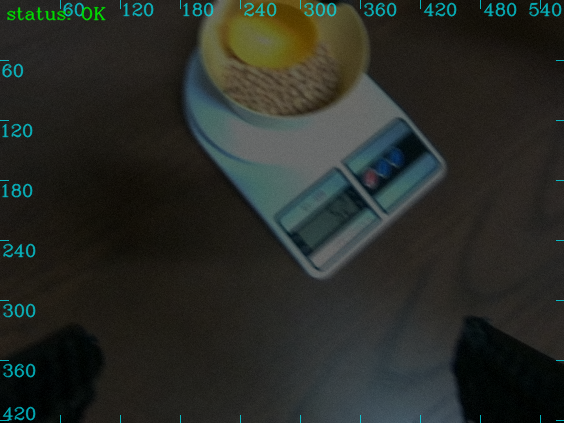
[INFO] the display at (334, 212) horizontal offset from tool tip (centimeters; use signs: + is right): 4.4
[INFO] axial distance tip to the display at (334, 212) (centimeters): 20.5
